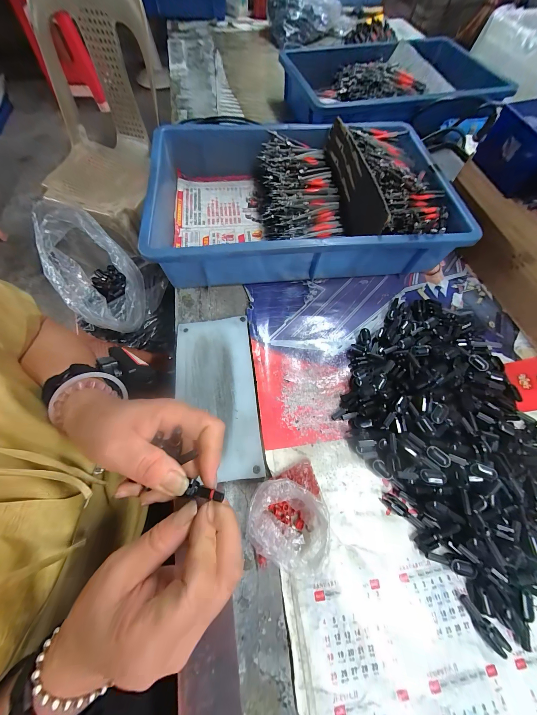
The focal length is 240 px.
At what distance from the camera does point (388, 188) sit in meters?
0.328

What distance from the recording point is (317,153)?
420 mm

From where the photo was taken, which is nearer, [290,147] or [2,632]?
[2,632]

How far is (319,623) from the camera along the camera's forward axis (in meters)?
0.215

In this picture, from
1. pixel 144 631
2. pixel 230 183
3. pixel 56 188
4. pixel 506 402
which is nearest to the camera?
pixel 144 631

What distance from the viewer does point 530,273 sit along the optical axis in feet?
1.055

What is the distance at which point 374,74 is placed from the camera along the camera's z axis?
20.99 inches

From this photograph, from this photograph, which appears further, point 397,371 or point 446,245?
point 446,245

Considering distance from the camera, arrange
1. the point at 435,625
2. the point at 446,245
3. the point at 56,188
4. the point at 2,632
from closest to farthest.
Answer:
the point at 2,632
the point at 435,625
the point at 446,245
the point at 56,188

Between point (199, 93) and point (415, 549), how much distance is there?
102.2cm

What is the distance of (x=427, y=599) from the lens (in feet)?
0.740

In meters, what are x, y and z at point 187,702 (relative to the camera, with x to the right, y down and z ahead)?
(-0.063, 0.271, 0.192)

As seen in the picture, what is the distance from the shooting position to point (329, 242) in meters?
0.301

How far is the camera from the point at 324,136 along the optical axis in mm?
421

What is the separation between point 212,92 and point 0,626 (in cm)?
99.0

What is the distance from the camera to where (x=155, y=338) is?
50.6 centimetres

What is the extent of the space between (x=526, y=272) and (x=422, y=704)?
1.538 ft

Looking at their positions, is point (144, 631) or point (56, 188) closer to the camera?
point (144, 631)

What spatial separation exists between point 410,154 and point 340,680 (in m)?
0.665

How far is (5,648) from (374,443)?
1.082ft

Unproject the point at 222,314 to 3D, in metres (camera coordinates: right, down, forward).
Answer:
(-0.064, -0.060, 0.344)

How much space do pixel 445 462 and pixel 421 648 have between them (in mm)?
157

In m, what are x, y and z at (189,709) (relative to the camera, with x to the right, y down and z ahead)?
(-0.062, 0.275, 0.190)
